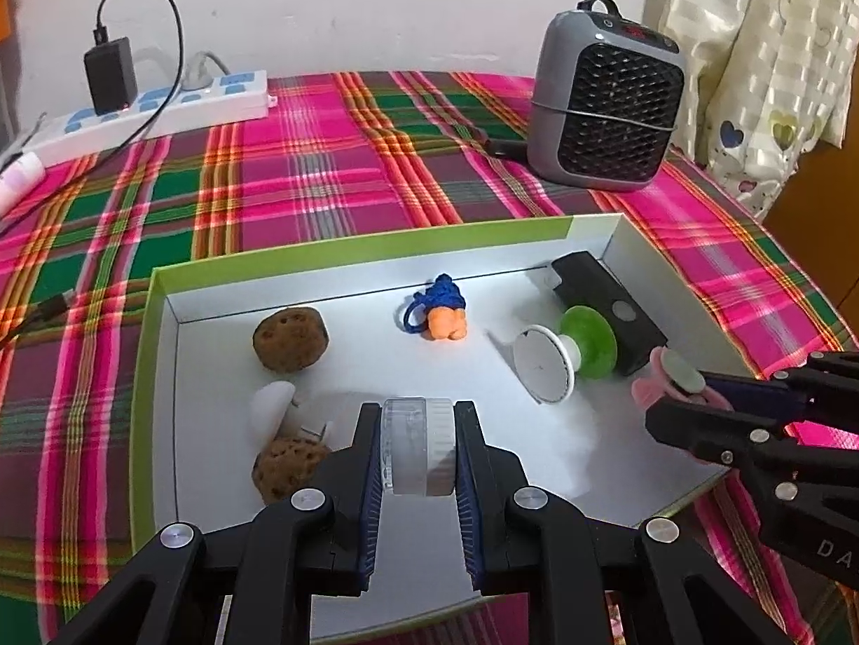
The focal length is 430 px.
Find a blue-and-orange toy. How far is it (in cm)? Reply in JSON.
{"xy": [445, 308], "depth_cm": 18.0}
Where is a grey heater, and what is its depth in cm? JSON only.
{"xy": [609, 86], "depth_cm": 23.6}
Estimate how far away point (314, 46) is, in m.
0.445
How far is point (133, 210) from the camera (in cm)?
23.6
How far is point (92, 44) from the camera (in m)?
0.332
